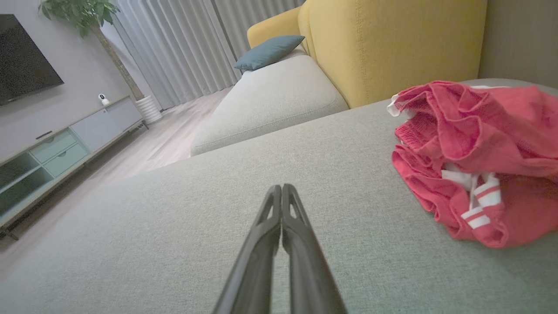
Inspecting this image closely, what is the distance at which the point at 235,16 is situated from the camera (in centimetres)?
317.9

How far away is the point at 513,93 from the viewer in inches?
8.19

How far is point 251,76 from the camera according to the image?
4.458 ft

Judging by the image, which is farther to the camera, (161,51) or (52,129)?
(161,51)

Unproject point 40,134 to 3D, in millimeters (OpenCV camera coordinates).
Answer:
(-2367, -396, 2009)

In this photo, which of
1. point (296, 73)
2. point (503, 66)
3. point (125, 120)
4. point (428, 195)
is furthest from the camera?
point (125, 120)

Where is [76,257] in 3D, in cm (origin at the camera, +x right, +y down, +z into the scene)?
(-33.9, 13.8, 34.4)

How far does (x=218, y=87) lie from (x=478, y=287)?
412.4 cm

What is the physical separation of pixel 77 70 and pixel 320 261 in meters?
3.715

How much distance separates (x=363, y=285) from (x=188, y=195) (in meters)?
0.298

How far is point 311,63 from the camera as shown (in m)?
1.170

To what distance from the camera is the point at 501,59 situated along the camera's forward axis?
45.9 centimetres

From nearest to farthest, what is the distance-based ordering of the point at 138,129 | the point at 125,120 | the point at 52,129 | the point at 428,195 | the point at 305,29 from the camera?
the point at 428,195 < the point at 305,29 < the point at 52,129 < the point at 125,120 < the point at 138,129

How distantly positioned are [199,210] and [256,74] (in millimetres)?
1222

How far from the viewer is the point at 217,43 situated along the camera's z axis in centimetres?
336.4

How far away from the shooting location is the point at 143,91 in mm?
3444

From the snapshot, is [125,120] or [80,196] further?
[125,120]

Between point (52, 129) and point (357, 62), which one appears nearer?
point (357, 62)

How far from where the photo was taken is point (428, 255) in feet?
0.586

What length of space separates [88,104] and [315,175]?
3.424m

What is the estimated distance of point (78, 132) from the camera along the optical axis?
206.3cm

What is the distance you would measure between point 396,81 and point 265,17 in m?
3.429

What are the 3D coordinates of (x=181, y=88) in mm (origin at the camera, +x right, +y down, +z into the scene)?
(-1740, -1524, 3786)
